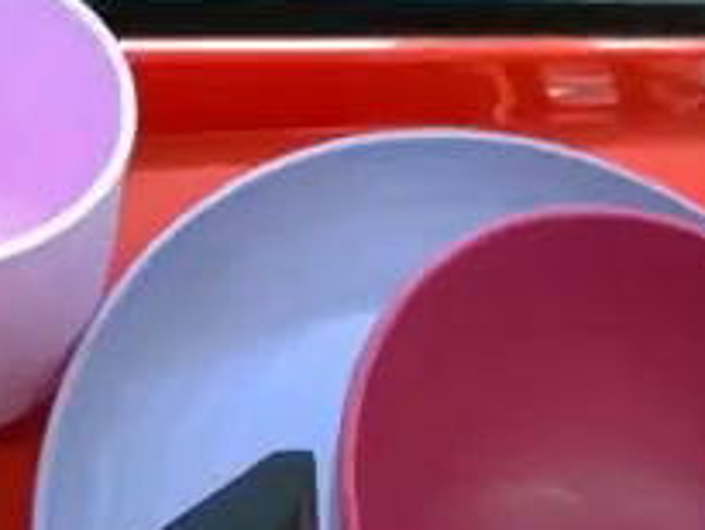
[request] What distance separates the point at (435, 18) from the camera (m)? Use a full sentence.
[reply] Relative to the camera, the point at (435, 18) sits at a depth of 0.417 metres.
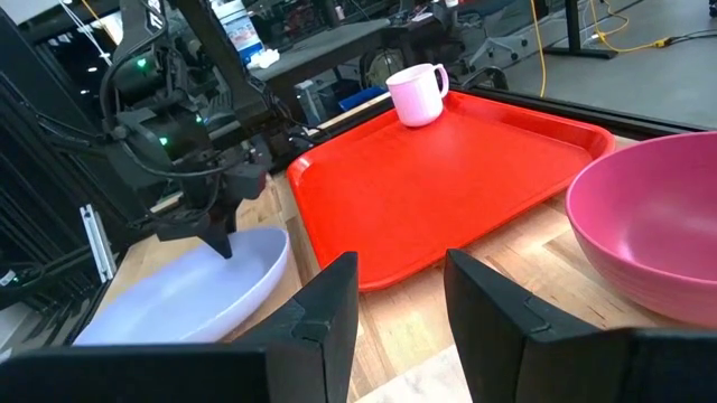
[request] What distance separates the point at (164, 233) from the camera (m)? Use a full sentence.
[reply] Relative to the camera, the point at (164, 233) sits at a depth of 0.420 metres.
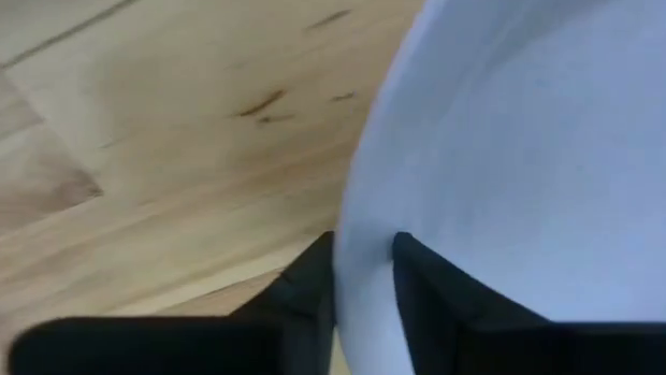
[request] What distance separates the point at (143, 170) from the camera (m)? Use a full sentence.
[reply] Relative to the camera, the point at (143, 170) sits at a depth of 0.097 metres.
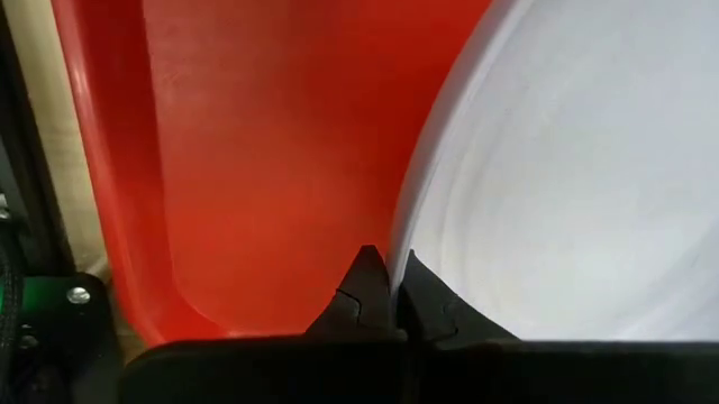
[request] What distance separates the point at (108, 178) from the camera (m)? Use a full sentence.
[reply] Relative to the camera, the point at (108, 178) sits at a depth of 0.151 metres.
